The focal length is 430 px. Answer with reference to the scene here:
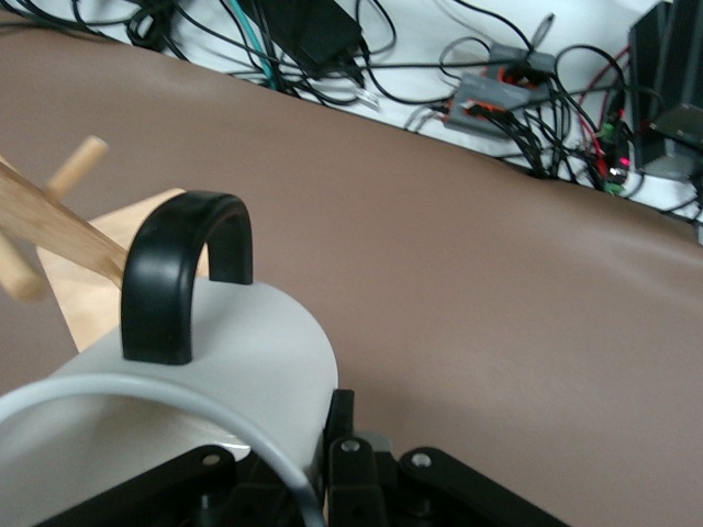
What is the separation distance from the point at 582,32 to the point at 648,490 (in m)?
0.636

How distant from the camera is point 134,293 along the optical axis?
0.314 ft

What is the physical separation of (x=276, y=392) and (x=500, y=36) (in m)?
0.657

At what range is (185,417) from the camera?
0.596 feet

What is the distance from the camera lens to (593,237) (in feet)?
1.864

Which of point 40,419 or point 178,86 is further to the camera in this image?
point 178,86

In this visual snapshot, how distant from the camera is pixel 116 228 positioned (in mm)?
449

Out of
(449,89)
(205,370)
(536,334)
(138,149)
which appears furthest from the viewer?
(449,89)

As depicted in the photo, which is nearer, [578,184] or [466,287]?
[466,287]

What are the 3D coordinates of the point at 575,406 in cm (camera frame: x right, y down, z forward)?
(26.8, 16.9, 51.4)

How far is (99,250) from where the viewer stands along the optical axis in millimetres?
306

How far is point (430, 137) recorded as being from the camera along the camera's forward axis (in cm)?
56.5

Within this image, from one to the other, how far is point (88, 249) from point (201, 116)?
267 mm

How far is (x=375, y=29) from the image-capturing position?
22.66 inches

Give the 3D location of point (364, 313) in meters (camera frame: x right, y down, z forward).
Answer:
(0.010, 0.052, 0.491)

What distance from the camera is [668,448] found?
526mm

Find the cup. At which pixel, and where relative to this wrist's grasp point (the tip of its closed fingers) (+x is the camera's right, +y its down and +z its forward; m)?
(236, 351), offset (-0.022, -0.040, -0.050)

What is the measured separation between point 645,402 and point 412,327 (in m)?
0.318
